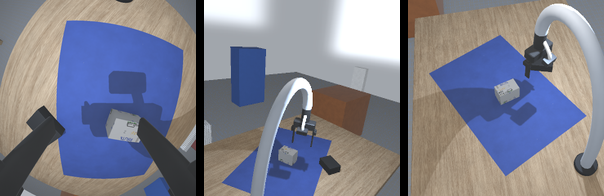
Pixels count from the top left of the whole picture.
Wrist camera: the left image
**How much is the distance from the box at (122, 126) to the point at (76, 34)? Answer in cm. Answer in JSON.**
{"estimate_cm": 28.8}

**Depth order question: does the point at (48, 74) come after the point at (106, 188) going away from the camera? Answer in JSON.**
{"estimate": false}

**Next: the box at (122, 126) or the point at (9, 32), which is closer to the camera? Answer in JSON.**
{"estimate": "box at (122, 126)"}

